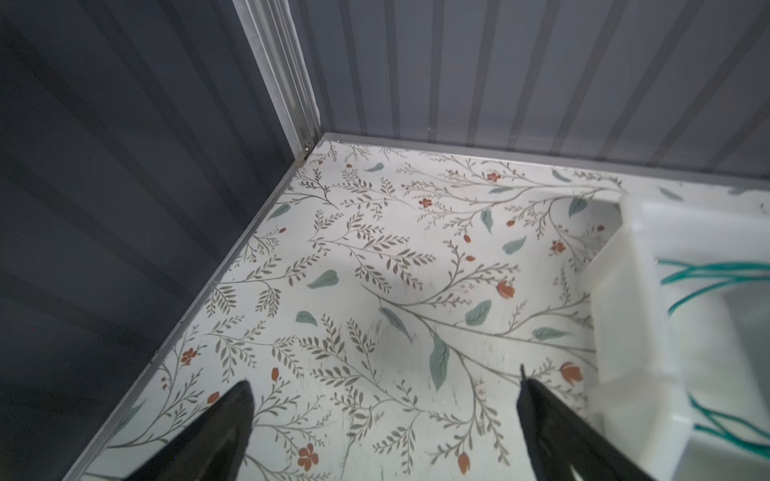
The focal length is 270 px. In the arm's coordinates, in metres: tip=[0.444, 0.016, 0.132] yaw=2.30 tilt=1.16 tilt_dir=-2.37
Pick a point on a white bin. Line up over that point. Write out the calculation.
White bin: at (702, 353)
Spot straight below the gripper: (401, 440)
Gap right in the picture ≈ 0.224 m
Gap up in the picture ≈ 0.043 m
Picture right, in the arm's axes = (cos(yaw), sin(yaw)) = (cos(2.30), sin(2.30)) = (-0.666, 0.746)
Picture up, in the arm's axes = (-sin(yaw), cos(yaw)) = (-0.746, -0.666)
Move = gap right * picture right + gap up * picture up = 0.224 * (-0.666, 0.746) + 0.043 * (-0.746, -0.666) = (-0.181, 0.138) m
Goal = tip + move = (0.444, 0.016) + (-0.181, 0.138) = (0.263, 0.154) m
Distance to move = sqrt((-0.181)^2 + 0.138^2) = 0.228 m
Lined up before the move (within 0.02 m)? 0.228 >= 0.02, so no
